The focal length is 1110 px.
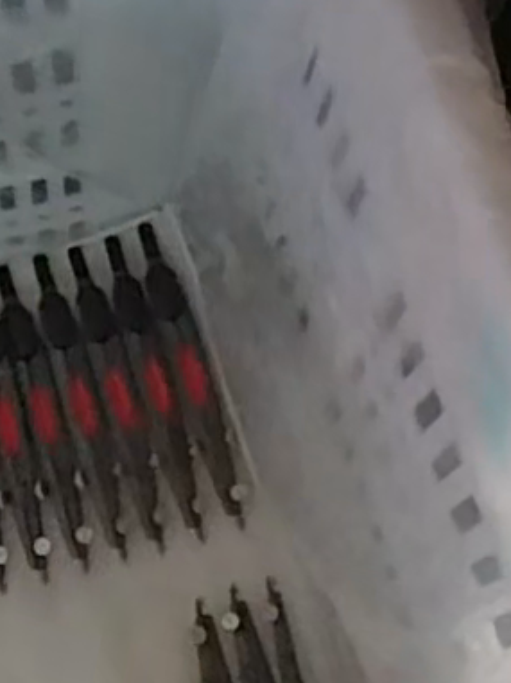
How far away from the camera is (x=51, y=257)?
46.5cm

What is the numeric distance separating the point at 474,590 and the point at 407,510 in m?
0.034

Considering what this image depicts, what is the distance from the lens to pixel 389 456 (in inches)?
11.10

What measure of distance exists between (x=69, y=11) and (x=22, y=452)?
7.04 inches

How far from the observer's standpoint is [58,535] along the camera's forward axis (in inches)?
16.83

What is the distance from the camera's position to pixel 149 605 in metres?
0.422

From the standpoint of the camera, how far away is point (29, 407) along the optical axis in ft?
1.463

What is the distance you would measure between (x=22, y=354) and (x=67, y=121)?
0.356 feet

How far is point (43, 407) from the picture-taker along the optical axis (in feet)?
1.466

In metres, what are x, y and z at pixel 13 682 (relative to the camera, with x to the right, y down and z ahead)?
(-0.089, 0.126, 0.404)

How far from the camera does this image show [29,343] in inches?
17.92

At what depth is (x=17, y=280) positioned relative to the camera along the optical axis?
46.4cm

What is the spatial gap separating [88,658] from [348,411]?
16.9 cm

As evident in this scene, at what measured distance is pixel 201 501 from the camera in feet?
1.447

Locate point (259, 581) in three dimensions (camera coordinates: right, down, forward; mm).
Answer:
(1, 93, 430)

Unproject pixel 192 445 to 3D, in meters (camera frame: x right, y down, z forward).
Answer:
(-0.026, 0.042, 0.448)
